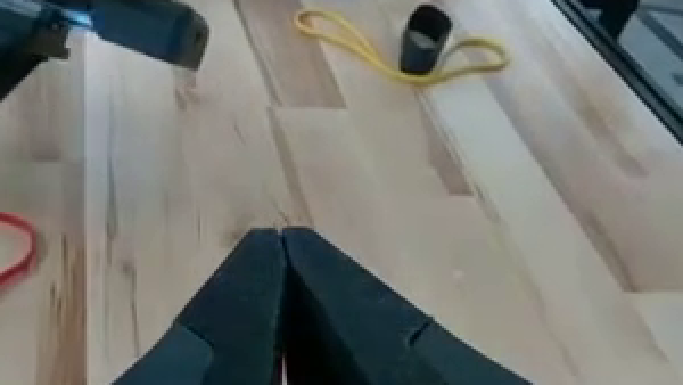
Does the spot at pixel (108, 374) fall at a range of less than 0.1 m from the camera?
no

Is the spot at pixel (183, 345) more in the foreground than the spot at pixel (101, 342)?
yes

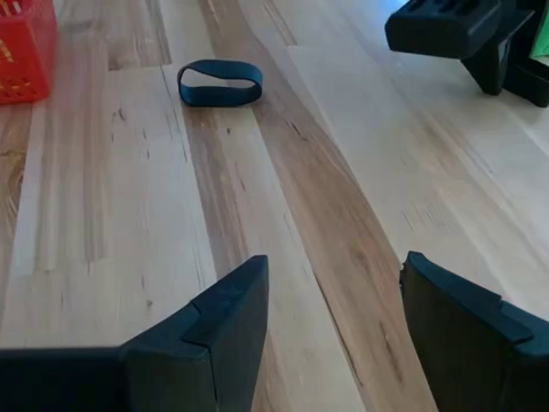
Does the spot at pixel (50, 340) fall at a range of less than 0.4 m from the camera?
yes

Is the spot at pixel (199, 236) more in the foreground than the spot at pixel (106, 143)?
yes

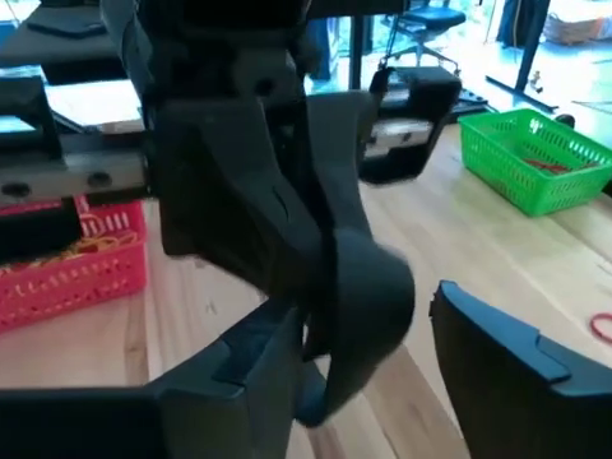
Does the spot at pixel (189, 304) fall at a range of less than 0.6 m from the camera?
yes

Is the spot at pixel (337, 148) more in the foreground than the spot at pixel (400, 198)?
yes

